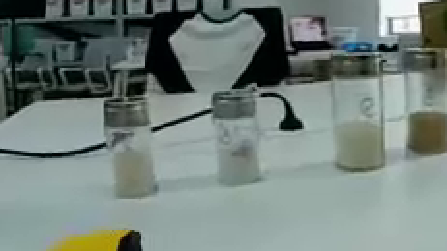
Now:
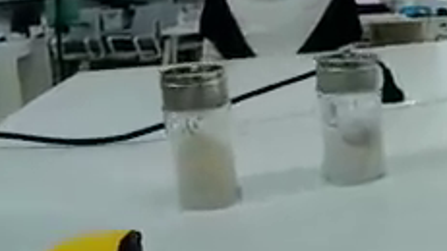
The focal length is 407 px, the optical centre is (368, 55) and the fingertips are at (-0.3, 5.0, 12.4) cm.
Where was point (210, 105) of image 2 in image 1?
[135, 126]
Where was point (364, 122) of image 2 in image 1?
[246, 141]
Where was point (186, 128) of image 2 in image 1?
[123, 145]
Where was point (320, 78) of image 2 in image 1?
[216, 108]
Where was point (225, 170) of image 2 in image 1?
[146, 176]
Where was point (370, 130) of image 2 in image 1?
[247, 146]
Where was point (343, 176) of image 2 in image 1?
[230, 180]
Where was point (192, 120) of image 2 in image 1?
[126, 139]
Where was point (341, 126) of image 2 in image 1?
[231, 144]
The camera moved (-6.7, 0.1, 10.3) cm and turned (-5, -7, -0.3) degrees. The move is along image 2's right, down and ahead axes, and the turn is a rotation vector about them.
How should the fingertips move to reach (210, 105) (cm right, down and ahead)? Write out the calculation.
Same point in image 1: (135, 126)
Lens distortion: too large to triangulate
Depth ≈ 23.2 cm
Right of the camera ≈ -9.6 cm
Down from the camera ≈ 3.0 cm
From the fingertips = (right, down, depth) − fingertips = (-9.6, 3.0, 23.2) − (-0.3, 5.0, 12.4) = (-9.3, -2.0, 10.8) cm
Between the fingers? no
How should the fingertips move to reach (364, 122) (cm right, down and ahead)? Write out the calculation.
Same point in image 1: (246, 141)
Lens distortion: too large to triangulate
Depth ≈ 27.4 cm
Right of the camera = (x − centre x) × depth ÷ focal length = (364 − 368) × 27.4 ÷ 407 = -0.3 cm
Down from the camera = (y − centre y) × depth ÷ focal length = (122 − 55) × 27.4 ÷ 407 = 4.5 cm
From the fingertips = (right, down, depth) − fingertips = (-0.3, 4.5, 27.4) − (-0.3, 5.0, 12.4) = (0.0, -0.5, 15.0) cm
Between the fingers? no
